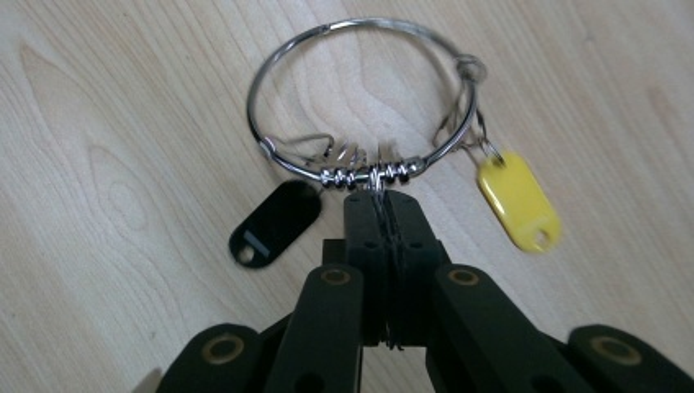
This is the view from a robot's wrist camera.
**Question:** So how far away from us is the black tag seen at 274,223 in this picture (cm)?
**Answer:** Approximately 15.7 centimeters.

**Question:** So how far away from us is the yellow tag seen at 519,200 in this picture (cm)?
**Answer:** Approximately 15.5 centimeters.

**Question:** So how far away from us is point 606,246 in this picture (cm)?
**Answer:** Approximately 15.7 centimeters.

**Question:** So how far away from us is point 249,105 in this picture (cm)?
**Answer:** Approximately 15.9 centimeters.

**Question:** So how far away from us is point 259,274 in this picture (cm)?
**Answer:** Approximately 15.7 centimeters.

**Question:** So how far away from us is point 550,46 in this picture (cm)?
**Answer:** Approximately 15.8 centimeters.

